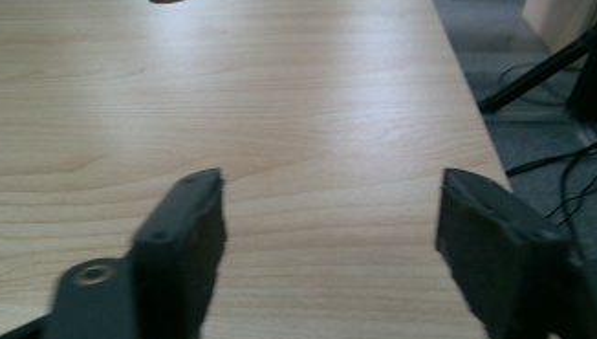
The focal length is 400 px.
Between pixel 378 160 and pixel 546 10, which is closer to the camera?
pixel 378 160

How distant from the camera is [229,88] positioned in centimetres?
25.5

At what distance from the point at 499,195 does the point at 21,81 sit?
0.318 meters

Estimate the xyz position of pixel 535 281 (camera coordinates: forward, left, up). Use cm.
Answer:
(6.6, -4.0, -1.9)

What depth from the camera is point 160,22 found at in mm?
351

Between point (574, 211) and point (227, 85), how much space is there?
3.326 feet

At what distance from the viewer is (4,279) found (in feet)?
0.502

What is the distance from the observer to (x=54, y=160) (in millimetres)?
209

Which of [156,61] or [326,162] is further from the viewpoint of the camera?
[156,61]

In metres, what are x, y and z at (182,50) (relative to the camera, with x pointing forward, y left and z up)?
(0.303, 0.088, 0.090)

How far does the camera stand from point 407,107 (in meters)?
0.225

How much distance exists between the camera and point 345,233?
16.0cm

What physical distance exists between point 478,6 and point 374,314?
2.168 m

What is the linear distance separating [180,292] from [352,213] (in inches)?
4.26

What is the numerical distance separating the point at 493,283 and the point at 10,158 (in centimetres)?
23.8

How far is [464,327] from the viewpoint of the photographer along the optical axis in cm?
12.8

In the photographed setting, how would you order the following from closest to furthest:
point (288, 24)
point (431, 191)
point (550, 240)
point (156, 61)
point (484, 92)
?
point (550, 240), point (431, 191), point (156, 61), point (288, 24), point (484, 92)

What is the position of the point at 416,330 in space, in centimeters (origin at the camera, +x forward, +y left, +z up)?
(12.8, -3.8, -5.2)

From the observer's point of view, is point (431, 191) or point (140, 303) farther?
point (431, 191)

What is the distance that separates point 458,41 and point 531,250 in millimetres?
1796

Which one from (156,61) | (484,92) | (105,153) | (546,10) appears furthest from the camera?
(546,10)

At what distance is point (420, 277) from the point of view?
142 millimetres

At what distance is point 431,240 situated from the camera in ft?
0.505
